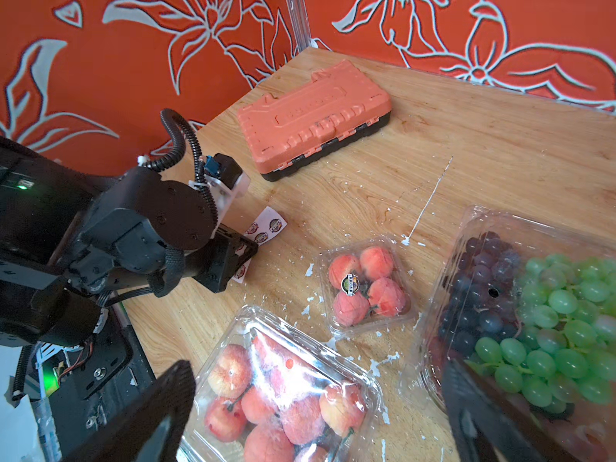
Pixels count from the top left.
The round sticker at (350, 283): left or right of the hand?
Right.

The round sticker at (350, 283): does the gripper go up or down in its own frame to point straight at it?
Down.

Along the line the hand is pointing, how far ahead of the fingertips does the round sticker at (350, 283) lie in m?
0.181 meters.

